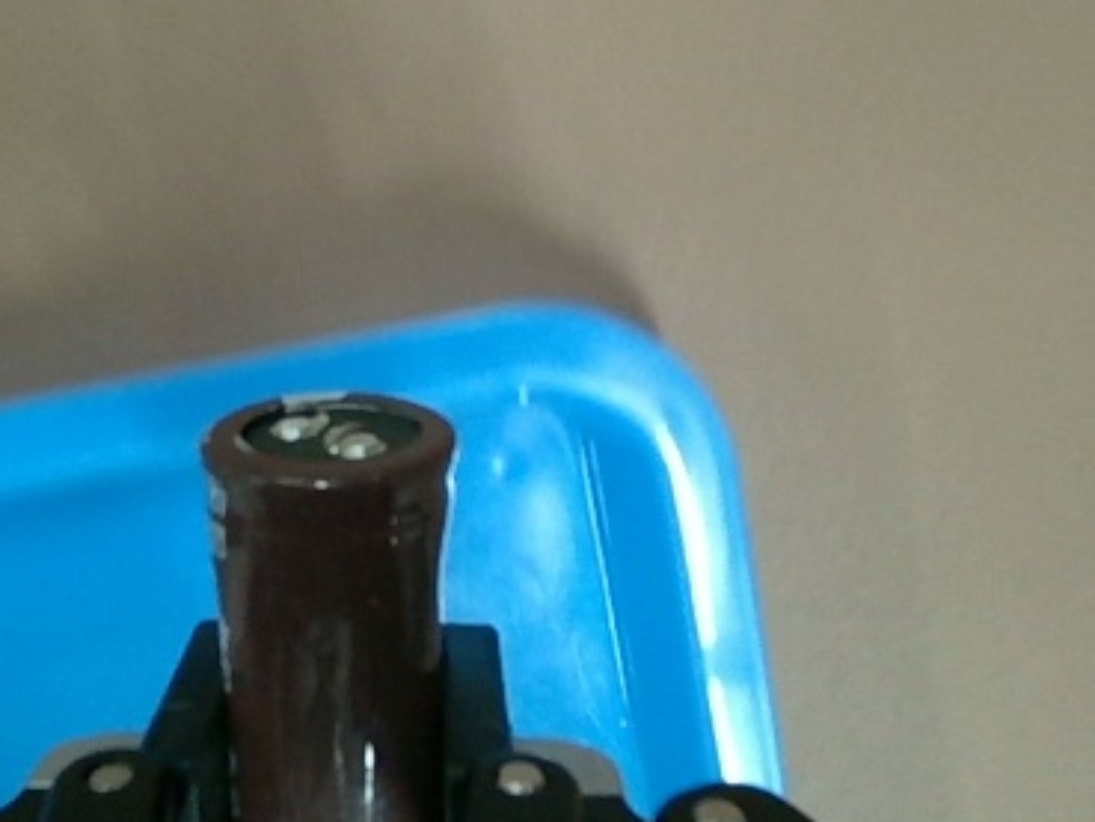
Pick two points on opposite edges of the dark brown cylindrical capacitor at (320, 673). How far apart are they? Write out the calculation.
Actual size ≈ 2.4 cm
Endpoints: (227, 673), (437, 673)
Size in the image = 437 - 227 = 210 px
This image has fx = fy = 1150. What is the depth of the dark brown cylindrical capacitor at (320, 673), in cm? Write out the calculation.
Distance = focal length * actual size / size in the image = 1150 * 2.4 / 210 = 13.1 cm
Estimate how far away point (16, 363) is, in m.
0.23
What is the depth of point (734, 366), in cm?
22.8
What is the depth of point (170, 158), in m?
0.22
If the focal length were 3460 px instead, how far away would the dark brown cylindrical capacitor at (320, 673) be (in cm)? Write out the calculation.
Distance = focal length * actual size / size in the image = 3460 * 2.4 / 210 = 39.5 cm
